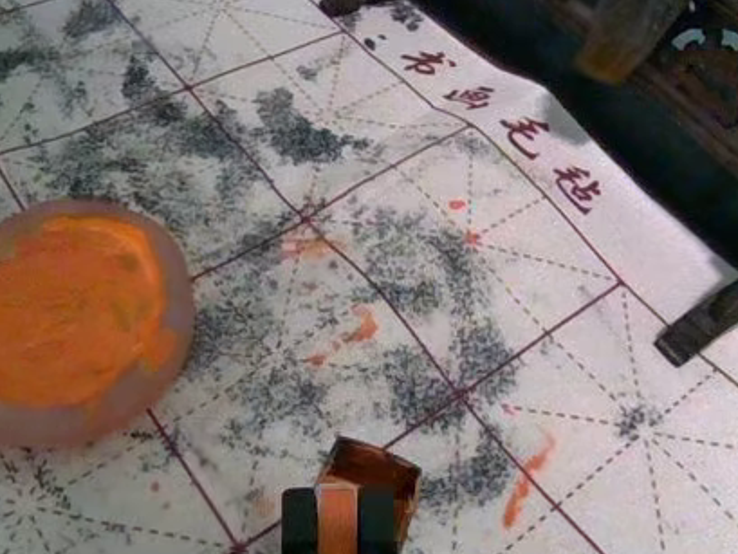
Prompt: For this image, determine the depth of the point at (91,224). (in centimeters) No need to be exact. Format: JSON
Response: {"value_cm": 27}

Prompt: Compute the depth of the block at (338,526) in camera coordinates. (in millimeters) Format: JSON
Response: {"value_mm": 150}

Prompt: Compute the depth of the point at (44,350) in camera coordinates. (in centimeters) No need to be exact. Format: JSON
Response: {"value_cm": 23}

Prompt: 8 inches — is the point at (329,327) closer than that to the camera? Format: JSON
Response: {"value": false}

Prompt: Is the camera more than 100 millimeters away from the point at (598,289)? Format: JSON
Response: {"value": true}

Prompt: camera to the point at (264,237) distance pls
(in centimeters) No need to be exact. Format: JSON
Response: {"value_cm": 30}

